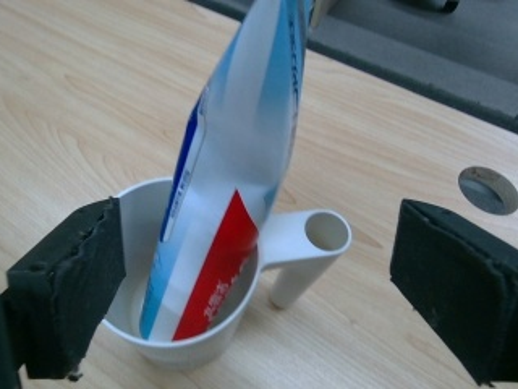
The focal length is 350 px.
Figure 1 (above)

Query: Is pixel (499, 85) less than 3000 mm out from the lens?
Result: Yes.
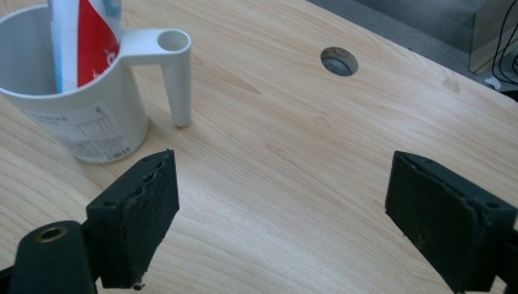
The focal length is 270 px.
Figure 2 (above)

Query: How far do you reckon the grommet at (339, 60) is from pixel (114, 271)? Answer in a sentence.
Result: They're about 341 mm apart.
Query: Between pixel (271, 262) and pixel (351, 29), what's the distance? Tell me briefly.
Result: 319 mm
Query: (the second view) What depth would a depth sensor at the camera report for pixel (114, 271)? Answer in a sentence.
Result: The depth is 65 mm.
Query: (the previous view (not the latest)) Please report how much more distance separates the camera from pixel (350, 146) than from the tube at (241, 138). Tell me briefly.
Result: Around 210 mm, I think.
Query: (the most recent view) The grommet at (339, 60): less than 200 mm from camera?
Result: No.
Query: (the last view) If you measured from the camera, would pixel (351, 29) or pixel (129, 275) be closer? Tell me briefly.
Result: Looks like pixel (129, 275).
